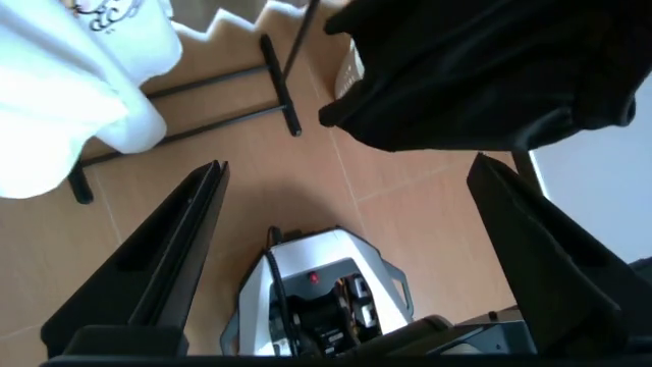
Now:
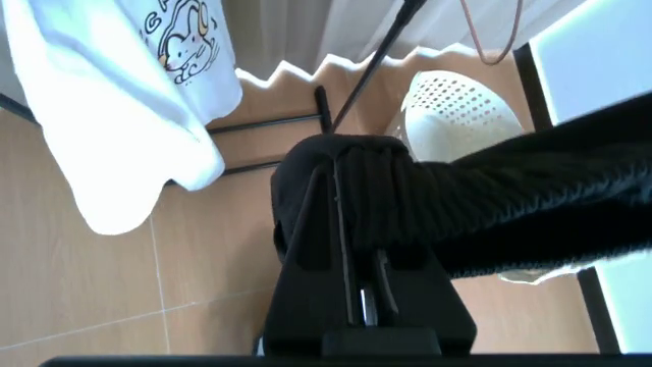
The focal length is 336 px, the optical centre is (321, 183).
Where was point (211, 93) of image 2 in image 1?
[141, 44]
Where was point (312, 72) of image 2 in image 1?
[253, 20]
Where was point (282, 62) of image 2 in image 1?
[220, 10]
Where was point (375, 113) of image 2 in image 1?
[325, 59]
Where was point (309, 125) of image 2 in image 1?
[258, 78]
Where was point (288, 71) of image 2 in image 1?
[228, 21]
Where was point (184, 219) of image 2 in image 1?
[141, 191]
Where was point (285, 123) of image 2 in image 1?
[233, 78]
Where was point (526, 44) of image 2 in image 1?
out of view
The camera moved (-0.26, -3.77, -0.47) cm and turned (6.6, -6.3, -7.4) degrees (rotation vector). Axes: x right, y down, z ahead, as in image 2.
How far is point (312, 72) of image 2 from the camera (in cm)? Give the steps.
Match in image 1: (253, 20)
Lens distortion: small
Corrected for the turn = (253, 20) rotated by (-6.6, 6.3, 7.4) degrees = (311, 63)
Disparity in y = 63 - 72 = -9 px, too small to triangulate
Depth by eye ≈ 133.3 cm
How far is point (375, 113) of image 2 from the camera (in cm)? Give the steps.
Match in image 1: (325, 59)
Lens distortion: small
Corrected for the turn = (325, 59) rotated by (-6.6, 6.3, 7.4) degrees = (374, 104)
Disparity in y = 104 - 113 = -9 px, too small to triangulate
Depth by eye ≈ 138.4 cm
